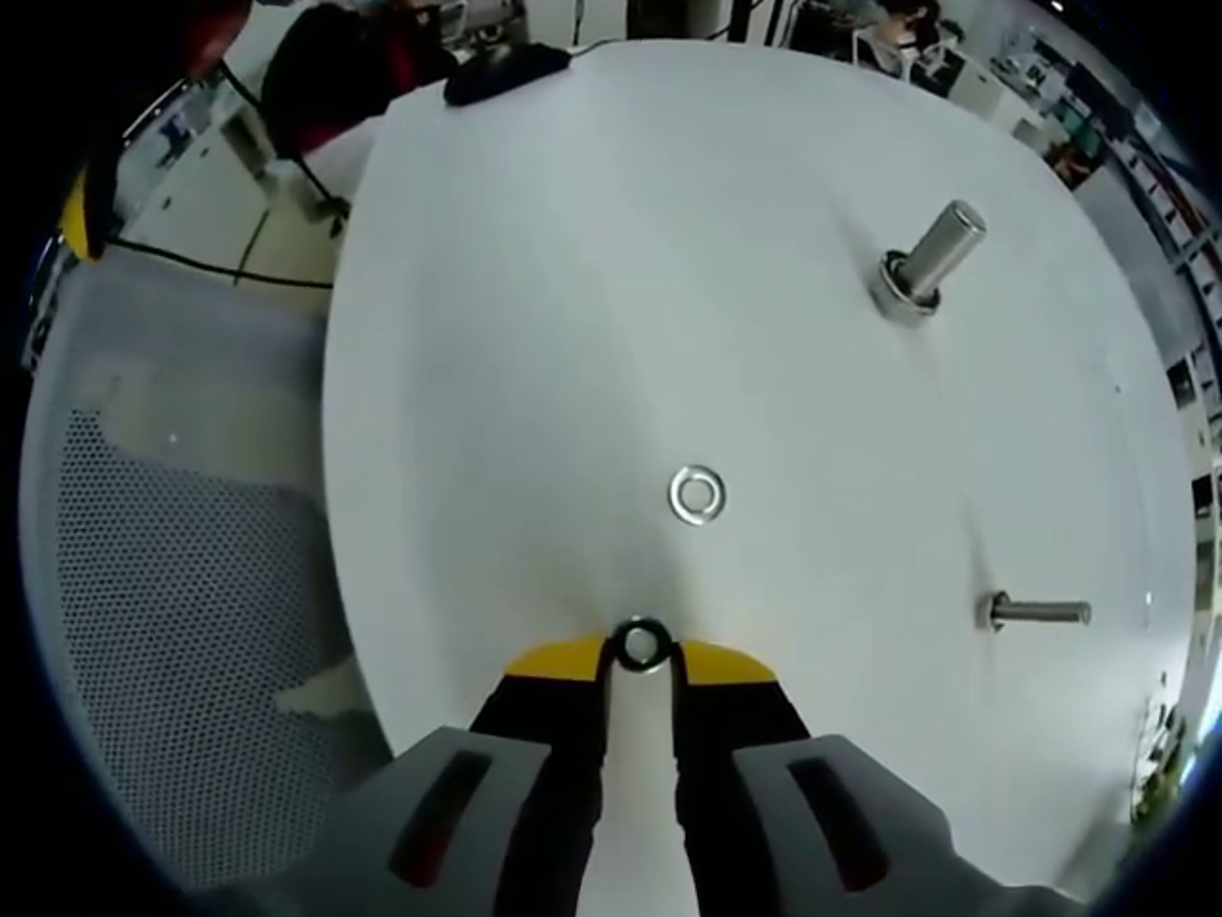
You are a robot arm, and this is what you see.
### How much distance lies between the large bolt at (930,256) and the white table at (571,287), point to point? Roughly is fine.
150 millimeters.

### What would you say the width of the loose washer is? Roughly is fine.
20 millimeters.

